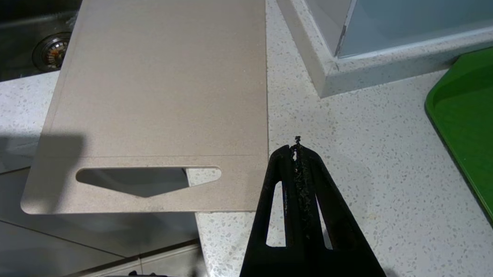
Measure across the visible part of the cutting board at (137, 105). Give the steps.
Real size ~ 25.1 cm
Endpoints: (50, 105), (266, 105)
Size in the image = 266 - 50 = 216 px
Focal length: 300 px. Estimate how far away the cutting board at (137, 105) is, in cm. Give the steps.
Depth = focal length * real size / size in the image = 300 * 25.1 / 216 = 34.9 cm
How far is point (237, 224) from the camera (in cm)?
30.1
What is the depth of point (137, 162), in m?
0.323
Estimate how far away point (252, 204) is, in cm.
30.4
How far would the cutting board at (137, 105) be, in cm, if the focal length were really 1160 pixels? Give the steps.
Depth = focal length * real size / size in the image = 1160 * 25.1 / 216 = 134.8 cm
